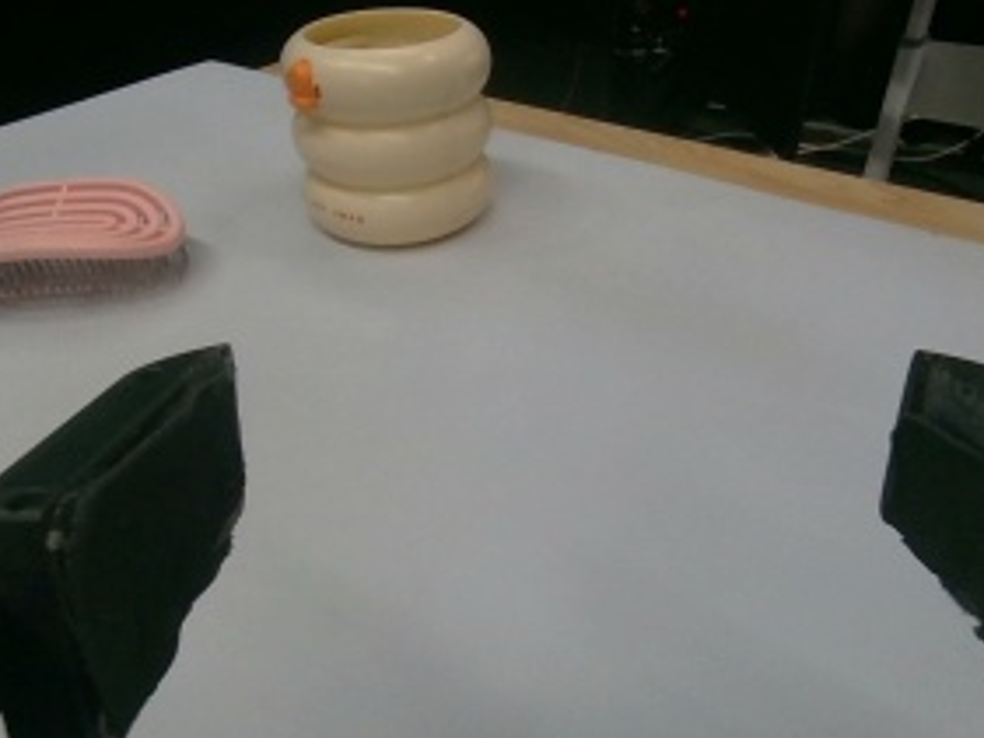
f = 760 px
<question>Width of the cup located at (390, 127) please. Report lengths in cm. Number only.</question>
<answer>9.4</answer>
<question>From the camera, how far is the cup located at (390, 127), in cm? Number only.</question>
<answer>35.3</answer>
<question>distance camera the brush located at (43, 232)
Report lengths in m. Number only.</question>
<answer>0.350</answer>
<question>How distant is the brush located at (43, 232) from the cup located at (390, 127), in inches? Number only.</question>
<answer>6.6</answer>
